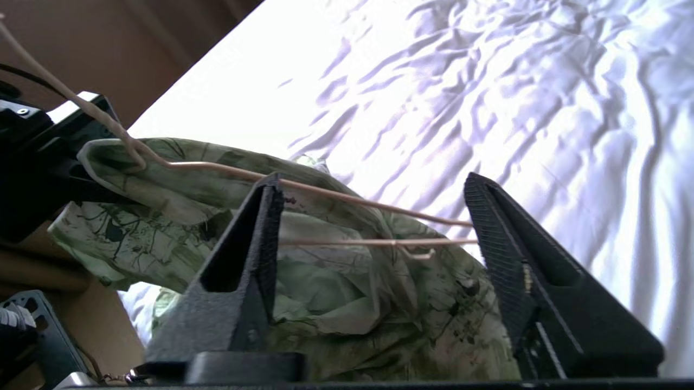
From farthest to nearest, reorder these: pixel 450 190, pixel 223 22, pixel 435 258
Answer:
pixel 223 22 > pixel 450 190 > pixel 435 258

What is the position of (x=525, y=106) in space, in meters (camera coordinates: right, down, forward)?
(0.251, -0.128, 0.488)

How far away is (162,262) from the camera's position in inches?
9.96

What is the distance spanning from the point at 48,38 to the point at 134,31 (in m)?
0.270

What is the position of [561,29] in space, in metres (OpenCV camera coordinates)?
(0.326, -0.255, 0.523)

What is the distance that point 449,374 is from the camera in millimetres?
358

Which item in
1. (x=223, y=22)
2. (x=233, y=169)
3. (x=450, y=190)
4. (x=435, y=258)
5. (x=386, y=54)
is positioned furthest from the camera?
(x=223, y=22)

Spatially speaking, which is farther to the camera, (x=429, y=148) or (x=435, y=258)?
(x=429, y=148)

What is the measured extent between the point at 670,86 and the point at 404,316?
44.5 centimetres

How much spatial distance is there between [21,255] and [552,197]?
1671 mm

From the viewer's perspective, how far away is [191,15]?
1429mm

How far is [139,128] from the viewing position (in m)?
0.727

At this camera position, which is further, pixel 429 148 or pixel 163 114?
pixel 163 114

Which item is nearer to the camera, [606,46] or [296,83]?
[606,46]

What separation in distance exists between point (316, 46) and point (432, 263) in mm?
535

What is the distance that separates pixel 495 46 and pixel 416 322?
0.446 meters

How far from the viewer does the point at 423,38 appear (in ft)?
1.967

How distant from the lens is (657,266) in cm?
36.4

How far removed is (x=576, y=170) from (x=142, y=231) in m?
0.473

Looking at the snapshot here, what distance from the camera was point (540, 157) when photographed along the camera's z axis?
1.481 ft

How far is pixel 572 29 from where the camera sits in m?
0.519

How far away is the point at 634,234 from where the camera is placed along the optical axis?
383 mm

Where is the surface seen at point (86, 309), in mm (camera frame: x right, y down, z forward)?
(-1062, 459, 1397)
